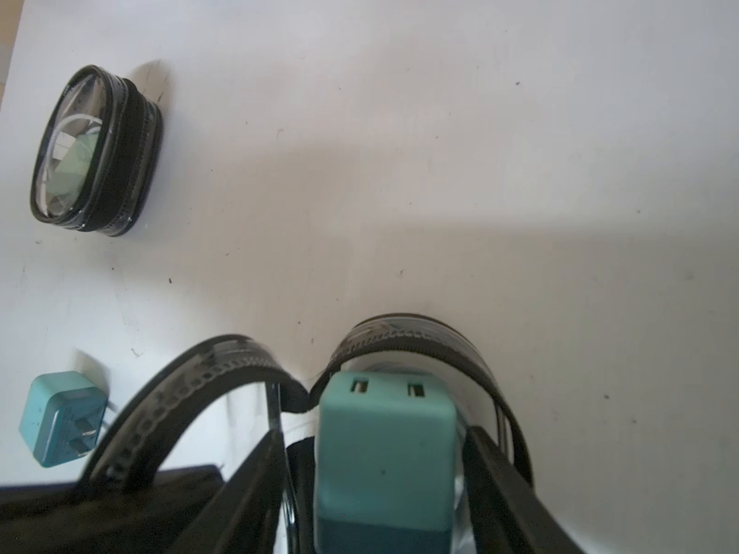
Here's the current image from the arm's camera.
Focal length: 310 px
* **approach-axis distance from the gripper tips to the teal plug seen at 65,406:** 2.9 in.
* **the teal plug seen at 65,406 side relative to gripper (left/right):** Left.
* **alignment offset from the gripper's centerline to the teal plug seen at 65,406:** 7.4 in left, then 2.7 in down.
